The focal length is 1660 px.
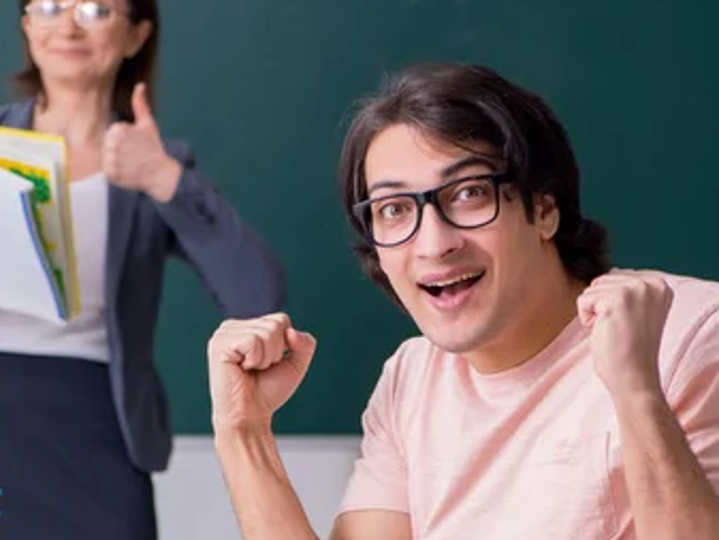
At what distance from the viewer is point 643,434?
4.93 ft

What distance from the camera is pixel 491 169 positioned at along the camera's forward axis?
5.80ft

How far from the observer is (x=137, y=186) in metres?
2.83

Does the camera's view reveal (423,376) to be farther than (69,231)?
No

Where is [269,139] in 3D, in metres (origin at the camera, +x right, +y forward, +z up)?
(-0.22, 3.99, 0.31)

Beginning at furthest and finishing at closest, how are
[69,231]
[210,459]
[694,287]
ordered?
[210,459]
[69,231]
[694,287]

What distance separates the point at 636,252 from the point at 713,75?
0.47m

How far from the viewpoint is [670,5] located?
408cm

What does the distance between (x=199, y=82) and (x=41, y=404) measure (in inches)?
52.3

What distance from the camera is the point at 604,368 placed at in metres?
1.51

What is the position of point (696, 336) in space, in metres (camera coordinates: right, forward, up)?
(0.33, 1.63, -0.06)

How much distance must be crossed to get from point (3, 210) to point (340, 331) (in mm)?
1455

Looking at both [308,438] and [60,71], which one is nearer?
[60,71]

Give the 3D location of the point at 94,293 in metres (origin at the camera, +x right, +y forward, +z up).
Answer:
(-0.47, 2.90, -0.04)

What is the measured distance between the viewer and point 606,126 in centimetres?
404

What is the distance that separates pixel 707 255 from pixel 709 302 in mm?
2418

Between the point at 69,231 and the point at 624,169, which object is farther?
the point at 624,169

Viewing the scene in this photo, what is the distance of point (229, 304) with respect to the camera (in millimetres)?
2952

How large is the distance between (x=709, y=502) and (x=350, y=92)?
2.60 meters

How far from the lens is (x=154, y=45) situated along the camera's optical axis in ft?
10.1

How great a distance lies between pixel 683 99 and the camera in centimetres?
406

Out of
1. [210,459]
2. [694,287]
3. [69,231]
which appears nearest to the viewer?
[694,287]

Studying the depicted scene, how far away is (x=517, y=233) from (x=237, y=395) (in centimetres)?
38
